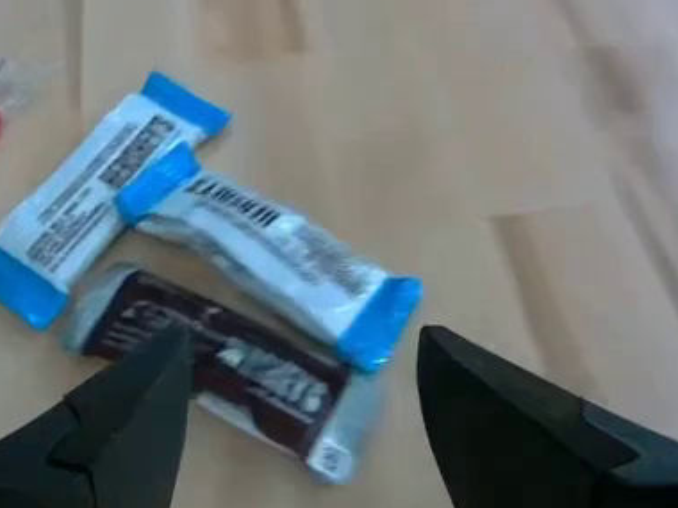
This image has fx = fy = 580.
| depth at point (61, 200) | 0.172 meters |
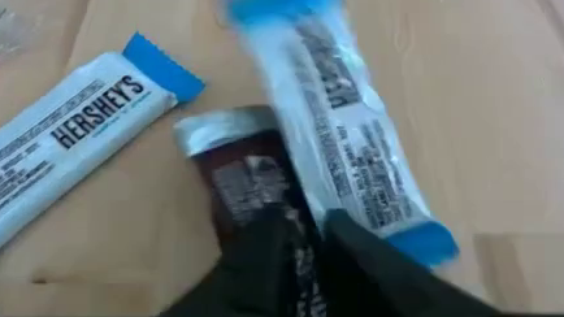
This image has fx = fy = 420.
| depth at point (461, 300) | 0.064 meters |
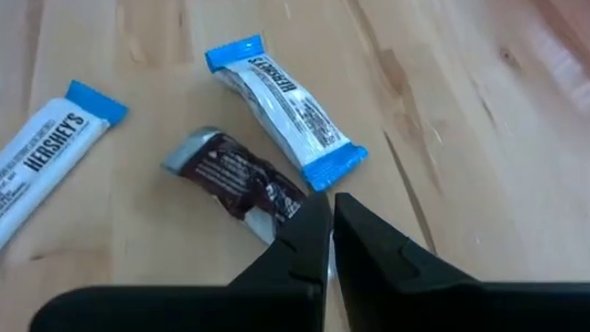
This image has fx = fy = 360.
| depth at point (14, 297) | 0.148 meters |
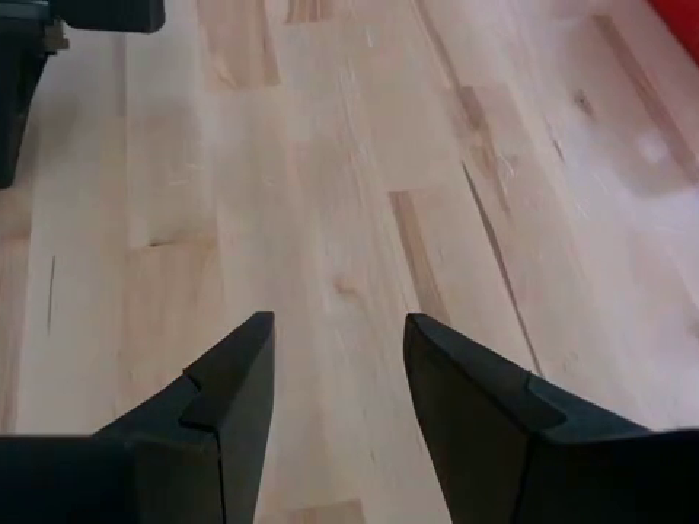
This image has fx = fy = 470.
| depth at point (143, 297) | 0.208 meters |
